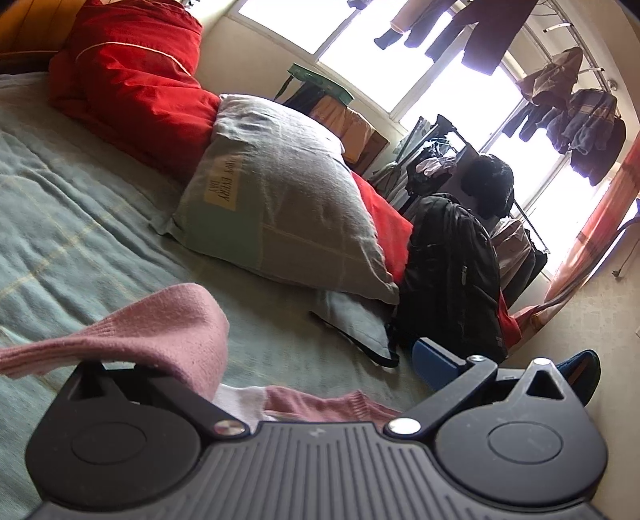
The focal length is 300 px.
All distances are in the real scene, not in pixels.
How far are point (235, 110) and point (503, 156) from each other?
2.505 meters

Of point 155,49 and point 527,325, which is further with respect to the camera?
point 527,325

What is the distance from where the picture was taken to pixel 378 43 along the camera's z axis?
1.626 m

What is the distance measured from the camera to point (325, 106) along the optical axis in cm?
147.1

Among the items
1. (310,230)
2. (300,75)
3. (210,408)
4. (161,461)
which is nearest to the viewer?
(161,461)

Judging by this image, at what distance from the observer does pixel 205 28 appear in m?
1.512

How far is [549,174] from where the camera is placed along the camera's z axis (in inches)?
86.59

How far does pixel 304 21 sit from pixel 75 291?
93.57 inches

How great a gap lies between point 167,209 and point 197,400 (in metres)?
0.454

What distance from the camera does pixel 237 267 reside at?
46.7cm

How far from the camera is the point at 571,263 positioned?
149.1 centimetres

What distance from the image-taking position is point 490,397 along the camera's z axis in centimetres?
8.1

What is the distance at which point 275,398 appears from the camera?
0.983ft

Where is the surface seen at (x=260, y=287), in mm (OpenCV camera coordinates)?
(-90, 29, 468)

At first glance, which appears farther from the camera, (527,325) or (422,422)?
(527,325)

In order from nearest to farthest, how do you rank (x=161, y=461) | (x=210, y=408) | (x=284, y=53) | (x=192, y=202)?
(x=161, y=461) → (x=210, y=408) → (x=192, y=202) → (x=284, y=53)

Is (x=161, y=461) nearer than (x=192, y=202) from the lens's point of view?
Yes

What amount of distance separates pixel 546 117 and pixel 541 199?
1.159 meters

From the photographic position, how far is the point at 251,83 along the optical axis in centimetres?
184.4

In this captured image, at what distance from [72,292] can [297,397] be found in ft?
0.910

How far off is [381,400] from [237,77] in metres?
2.243

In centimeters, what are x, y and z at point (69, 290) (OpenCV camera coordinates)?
(-25.3, 2.1, 22.7)

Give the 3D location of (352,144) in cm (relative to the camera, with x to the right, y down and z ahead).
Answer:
(19.9, -70.0, 155.8)
